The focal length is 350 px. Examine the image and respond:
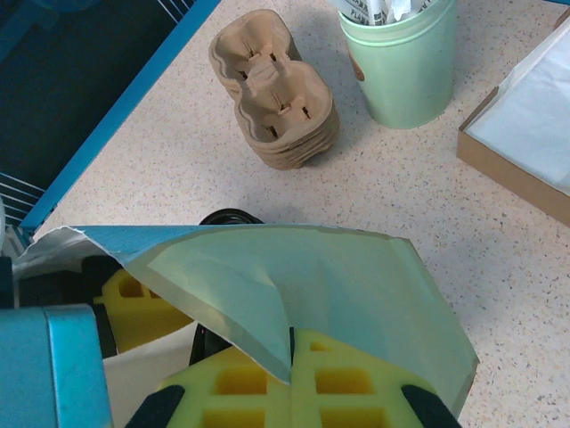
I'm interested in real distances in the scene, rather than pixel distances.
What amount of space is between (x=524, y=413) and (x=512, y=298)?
96 millimetres

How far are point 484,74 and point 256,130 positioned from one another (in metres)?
0.276

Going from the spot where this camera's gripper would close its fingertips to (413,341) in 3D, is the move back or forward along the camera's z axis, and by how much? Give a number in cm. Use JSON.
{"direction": "forward", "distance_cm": 5.2}

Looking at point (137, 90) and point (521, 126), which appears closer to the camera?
point (521, 126)

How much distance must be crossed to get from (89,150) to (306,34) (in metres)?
0.463

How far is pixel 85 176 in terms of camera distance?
637mm

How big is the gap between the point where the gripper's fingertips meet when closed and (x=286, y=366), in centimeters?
2.4

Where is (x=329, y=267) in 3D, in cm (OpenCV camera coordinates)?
(1.5, 1.8, 12.6)

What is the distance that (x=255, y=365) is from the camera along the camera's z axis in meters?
0.071

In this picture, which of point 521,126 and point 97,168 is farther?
point 97,168

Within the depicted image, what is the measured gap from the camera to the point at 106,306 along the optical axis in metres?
0.144

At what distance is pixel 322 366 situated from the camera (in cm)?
7.1

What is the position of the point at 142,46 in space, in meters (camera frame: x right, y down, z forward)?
(-0.283, -0.334, 0.677)

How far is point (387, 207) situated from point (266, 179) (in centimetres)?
16.7

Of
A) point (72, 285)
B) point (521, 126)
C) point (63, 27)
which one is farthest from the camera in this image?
point (63, 27)

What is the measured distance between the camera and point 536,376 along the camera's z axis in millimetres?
299

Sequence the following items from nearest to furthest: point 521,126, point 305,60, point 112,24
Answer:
1. point 521,126
2. point 305,60
3. point 112,24

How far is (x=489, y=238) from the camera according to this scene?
34.8cm

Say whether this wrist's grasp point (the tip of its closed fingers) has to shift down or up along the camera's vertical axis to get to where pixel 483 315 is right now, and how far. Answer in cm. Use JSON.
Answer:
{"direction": "down", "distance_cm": 5.8}

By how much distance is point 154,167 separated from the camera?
0.571 metres

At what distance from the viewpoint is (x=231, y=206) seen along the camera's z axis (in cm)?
48.5

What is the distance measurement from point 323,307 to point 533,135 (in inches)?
12.52

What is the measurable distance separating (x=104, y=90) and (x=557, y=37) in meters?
0.704

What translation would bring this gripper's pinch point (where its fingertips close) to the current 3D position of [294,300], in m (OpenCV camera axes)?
(0.001, -0.010, 0.011)

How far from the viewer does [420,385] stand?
63 millimetres

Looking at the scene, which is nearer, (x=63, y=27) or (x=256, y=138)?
(x=256, y=138)

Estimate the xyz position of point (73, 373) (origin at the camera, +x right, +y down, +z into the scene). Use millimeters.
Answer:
(-41, 30, 67)
